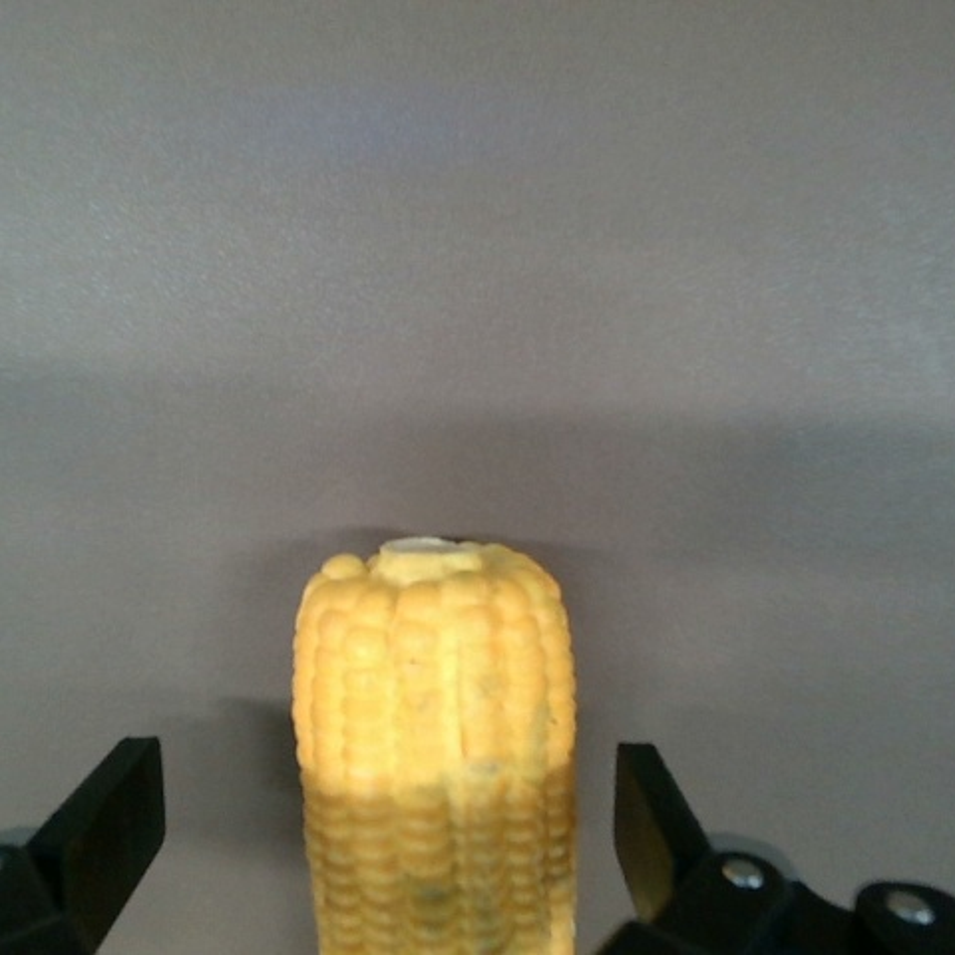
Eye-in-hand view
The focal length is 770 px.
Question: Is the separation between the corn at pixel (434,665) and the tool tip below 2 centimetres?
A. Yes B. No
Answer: B

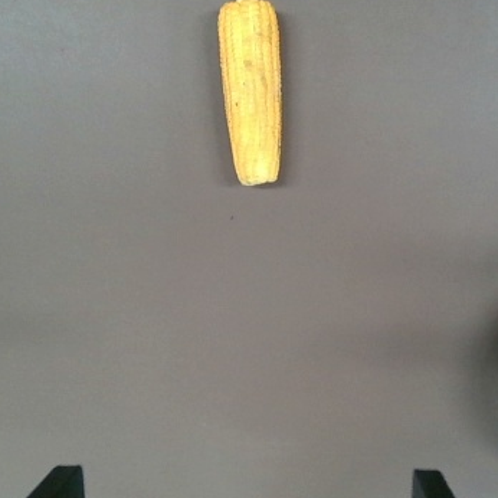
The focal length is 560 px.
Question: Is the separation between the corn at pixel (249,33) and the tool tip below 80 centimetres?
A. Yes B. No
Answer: A

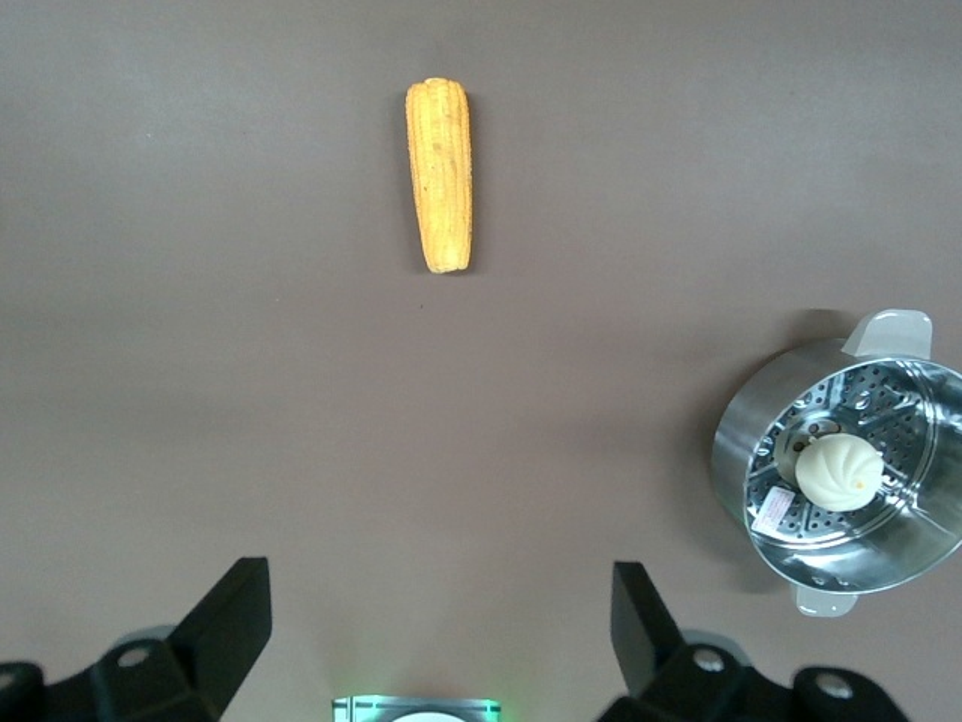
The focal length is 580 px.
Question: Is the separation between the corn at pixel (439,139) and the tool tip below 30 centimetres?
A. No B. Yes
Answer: A

